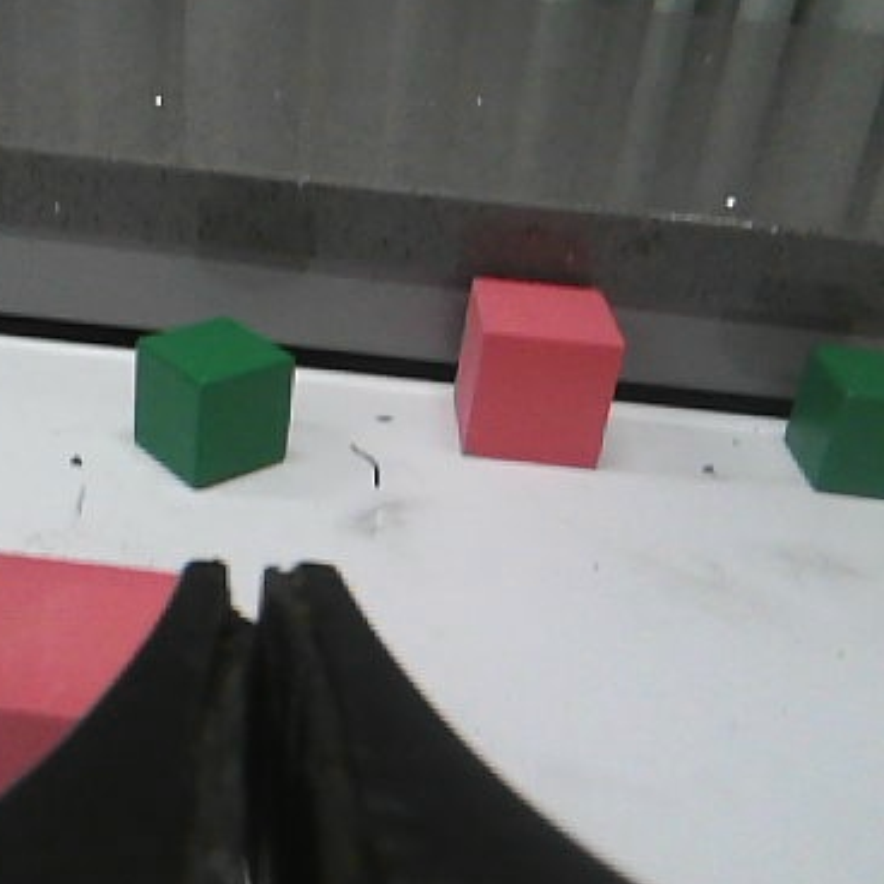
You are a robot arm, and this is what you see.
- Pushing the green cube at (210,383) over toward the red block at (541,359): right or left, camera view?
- right
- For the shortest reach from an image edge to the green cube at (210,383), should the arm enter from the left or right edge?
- left
